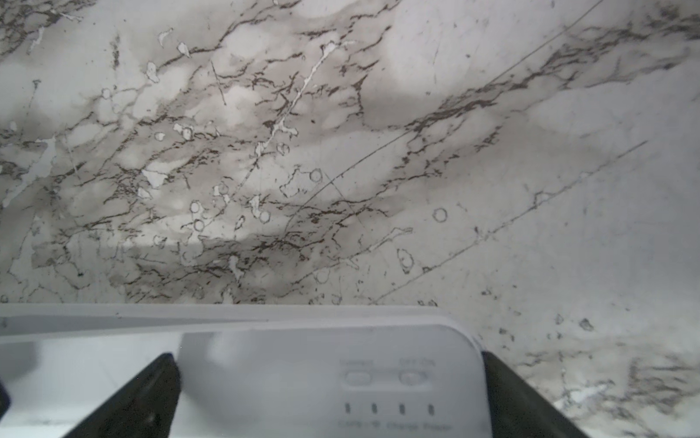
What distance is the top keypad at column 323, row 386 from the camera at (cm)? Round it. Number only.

9

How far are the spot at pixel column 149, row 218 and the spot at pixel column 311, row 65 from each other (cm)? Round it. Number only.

11

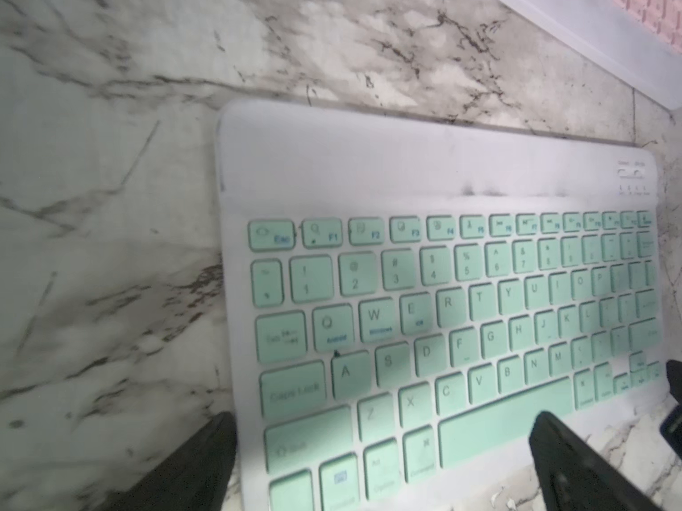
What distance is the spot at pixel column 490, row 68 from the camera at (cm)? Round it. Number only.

13

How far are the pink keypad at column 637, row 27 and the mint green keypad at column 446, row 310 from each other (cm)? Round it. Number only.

21

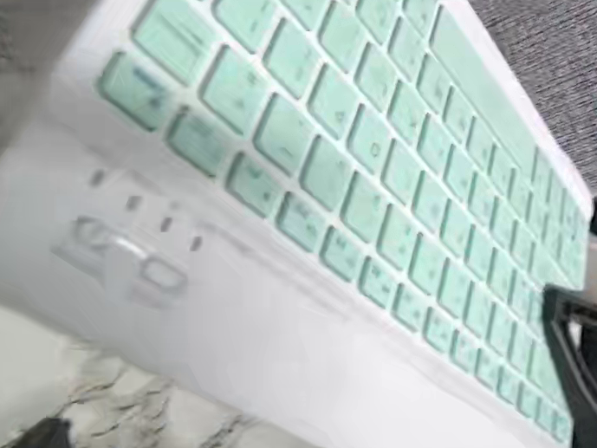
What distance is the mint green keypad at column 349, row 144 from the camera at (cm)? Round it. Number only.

16

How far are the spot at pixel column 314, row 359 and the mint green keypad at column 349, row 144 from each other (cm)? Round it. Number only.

5

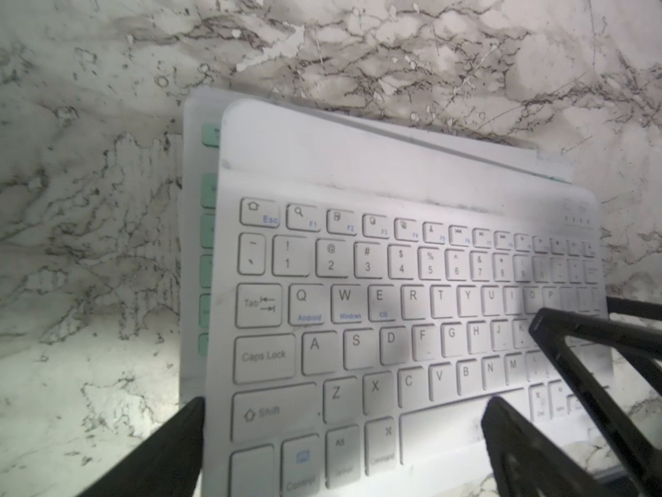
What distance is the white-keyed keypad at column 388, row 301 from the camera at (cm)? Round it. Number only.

11

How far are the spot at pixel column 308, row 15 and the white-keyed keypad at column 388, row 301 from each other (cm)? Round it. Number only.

17

